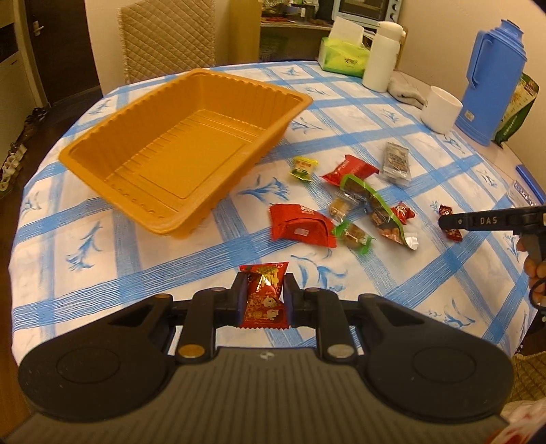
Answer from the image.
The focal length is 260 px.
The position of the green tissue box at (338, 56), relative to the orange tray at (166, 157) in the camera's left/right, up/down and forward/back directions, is 31.7 cm right, 33.0 cm up and 22.4 cm forward.
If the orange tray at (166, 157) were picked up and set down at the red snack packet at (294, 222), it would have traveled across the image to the right.
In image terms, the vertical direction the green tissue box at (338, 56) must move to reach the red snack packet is down.
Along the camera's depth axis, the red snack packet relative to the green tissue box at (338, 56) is closer.
